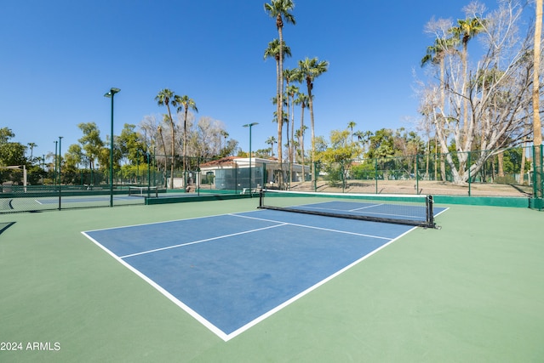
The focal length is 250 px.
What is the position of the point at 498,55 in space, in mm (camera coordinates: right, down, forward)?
(18465, -10259, 20637)

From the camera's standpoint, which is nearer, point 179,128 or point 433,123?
point 433,123

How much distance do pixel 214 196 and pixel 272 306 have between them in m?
15.8

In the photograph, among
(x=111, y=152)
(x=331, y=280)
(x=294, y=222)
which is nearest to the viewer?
(x=331, y=280)

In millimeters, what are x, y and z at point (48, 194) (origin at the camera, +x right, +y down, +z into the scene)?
(-16164, 931, 18245)

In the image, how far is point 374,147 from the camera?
62.9m

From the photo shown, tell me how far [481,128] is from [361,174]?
12601 millimetres

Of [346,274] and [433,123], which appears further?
[433,123]

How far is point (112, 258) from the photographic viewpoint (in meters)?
4.94

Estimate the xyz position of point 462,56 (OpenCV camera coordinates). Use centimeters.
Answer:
(1776, -1163, 2356)

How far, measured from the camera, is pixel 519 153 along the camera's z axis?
35889 mm

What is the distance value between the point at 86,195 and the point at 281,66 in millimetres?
22445

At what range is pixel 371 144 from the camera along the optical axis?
64348mm

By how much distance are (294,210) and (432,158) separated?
5216 cm

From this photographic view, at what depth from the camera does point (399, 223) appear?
8380mm

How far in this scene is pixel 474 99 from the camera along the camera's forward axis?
73.2 ft

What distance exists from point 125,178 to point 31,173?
30.4 feet

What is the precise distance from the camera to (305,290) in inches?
137

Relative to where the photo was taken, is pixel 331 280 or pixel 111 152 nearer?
pixel 331 280

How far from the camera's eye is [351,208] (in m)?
13.4

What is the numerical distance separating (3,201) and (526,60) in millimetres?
41788

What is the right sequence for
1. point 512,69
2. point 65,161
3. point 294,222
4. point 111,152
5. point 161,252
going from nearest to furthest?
point 161,252, point 294,222, point 111,152, point 512,69, point 65,161

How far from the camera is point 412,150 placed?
59.6 meters
